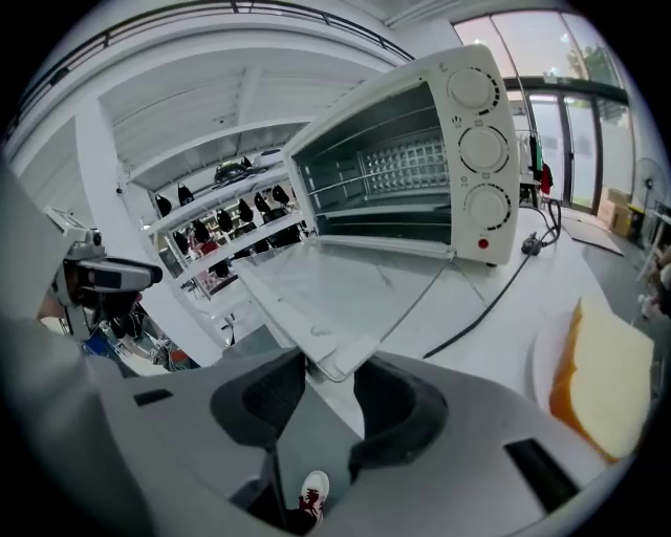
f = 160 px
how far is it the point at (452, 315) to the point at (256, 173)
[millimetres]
Roughly 1382 mm
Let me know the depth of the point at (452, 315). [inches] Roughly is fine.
Roughly 5 in
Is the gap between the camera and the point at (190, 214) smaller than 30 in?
No
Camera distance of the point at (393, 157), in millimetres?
Roughly 369 mm
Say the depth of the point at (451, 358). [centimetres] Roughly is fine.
Roughly 10 cm
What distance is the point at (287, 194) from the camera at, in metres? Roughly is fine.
Roughly 1.78 m
